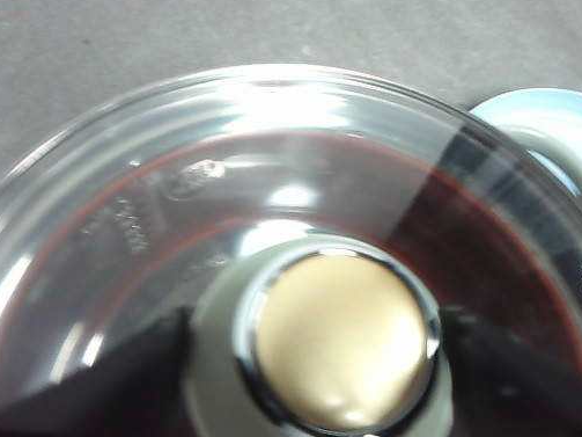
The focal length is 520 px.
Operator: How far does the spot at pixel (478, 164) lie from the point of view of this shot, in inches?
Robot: 8.3 inches.
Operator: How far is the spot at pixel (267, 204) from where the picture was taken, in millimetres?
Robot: 234 millimetres.
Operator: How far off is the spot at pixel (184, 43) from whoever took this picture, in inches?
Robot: 15.4 inches.
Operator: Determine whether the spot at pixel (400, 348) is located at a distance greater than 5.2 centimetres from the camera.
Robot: Yes.
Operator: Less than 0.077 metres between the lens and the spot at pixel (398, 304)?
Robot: No.
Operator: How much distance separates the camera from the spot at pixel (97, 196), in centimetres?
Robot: 19.7 centimetres.
